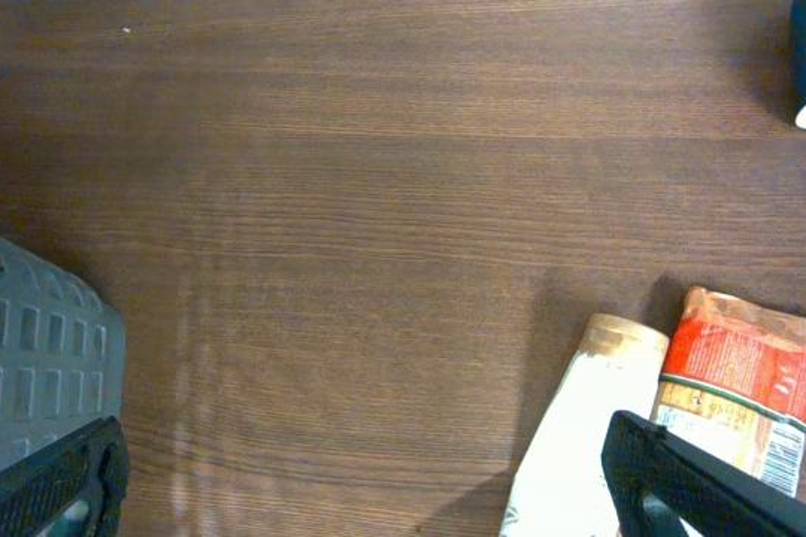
Input: Looking at the image, is the grey basket @ (x=6, y=336) situated on the gripper's left or right?
a. left
b. right
Output: a. left
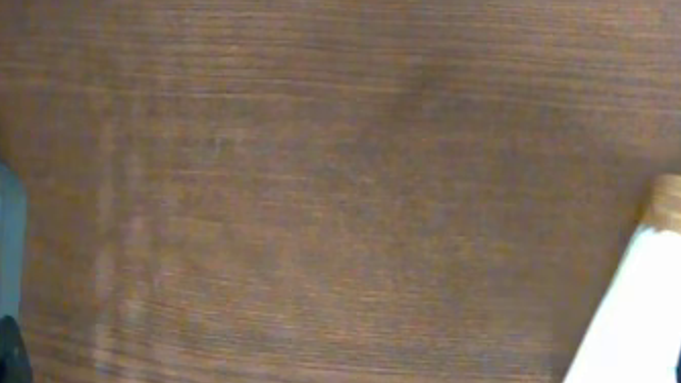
Input: Looking at the image, is the white tube @ (x=679, y=274) situated on the gripper's left or right?
a. right
b. left
Output: a. right
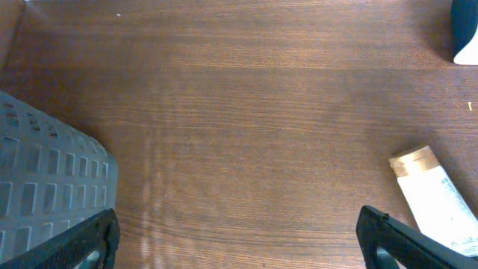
Input: Looking at the image, is the white tube @ (x=447, y=221) situated on the gripper's left or right?
a. left
b. right
Output: b. right
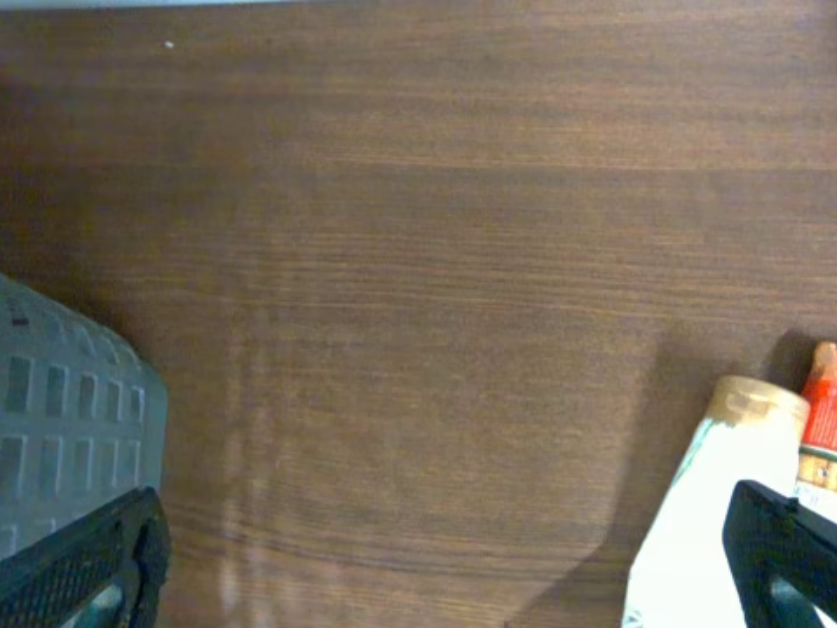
Input: Looking at the image, is the grey basket @ (x=27, y=395) situated on the gripper's left or right?
a. right
b. left
Output: b. left
